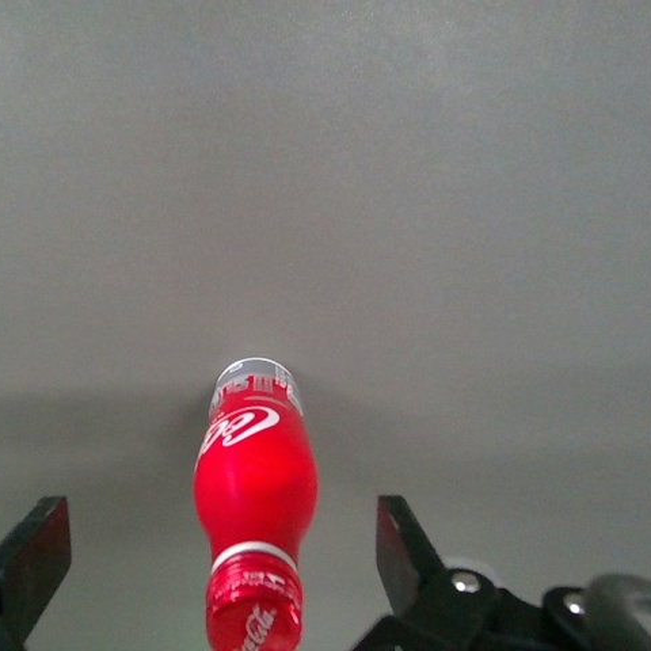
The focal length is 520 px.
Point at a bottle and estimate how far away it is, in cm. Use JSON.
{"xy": [254, 536], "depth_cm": 16.6}
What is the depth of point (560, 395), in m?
0.323
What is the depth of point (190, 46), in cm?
27.6
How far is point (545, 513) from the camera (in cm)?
34.1
